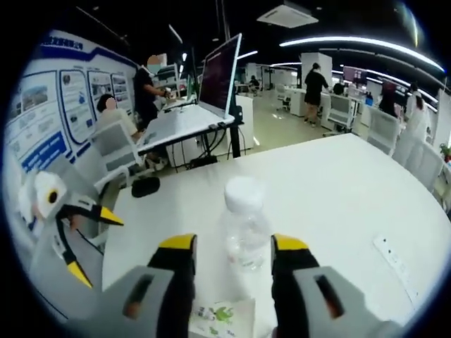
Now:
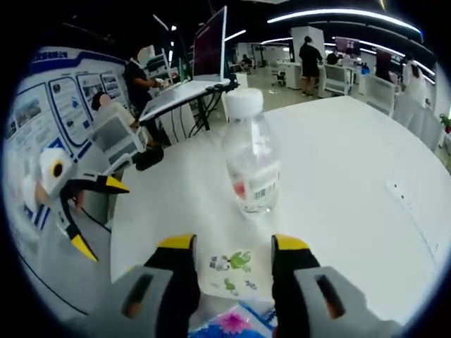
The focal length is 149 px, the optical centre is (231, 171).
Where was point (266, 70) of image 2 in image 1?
[273, 93]
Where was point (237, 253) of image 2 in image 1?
[222, 307]
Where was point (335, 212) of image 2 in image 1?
hidden
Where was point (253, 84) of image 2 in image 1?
[258, 108]
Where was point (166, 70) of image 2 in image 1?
[175, 81]
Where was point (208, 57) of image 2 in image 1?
[216, 87]
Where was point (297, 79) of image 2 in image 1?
[301, 107]
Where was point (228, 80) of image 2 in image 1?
[233, 118]
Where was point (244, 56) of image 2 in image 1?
[253, 77]
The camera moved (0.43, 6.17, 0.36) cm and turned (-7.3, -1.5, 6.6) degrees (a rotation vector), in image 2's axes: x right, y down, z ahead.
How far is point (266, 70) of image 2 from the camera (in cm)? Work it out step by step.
Same point in image 1: (273, 93)
Lens distortion: too large to triangulate
Depth ≈ 432.1 cm
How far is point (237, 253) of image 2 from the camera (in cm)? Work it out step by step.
Same point in image 1: (222, 307)
Lens distortion: too large to triangulate
Depth ≈ 13.4 cm
